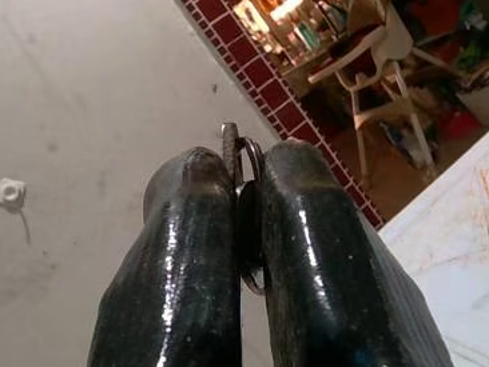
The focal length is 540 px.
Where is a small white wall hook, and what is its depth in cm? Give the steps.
Location: (10, 192)
Endpoints: (7, 212), (15, 179)
Apparent size = √((15 − 7)² + (212 − 179)²) = 34 px
Physical size ≈ 5.5 cm
Depth = focal length × physical size ÷ apparent size = 540 × 5.5 ÷ 34 = 87.4 cm
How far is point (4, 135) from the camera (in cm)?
89.4
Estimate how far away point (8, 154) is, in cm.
89.3
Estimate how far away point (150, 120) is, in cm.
93.7
